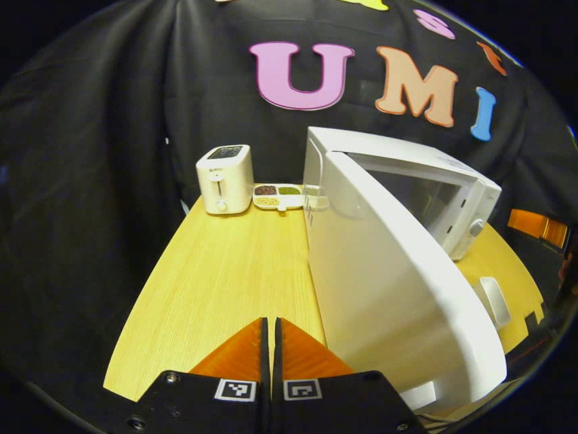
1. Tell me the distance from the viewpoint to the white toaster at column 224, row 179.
50.9 centimeters
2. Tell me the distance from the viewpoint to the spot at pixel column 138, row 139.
49.5 centimeters
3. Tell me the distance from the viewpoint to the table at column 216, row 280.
35.8 centimeters
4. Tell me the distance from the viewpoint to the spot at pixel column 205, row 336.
25.2 centimeters
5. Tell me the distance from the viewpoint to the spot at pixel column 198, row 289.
33.1 centimeters
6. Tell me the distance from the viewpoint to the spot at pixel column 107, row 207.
37.3 centimeters
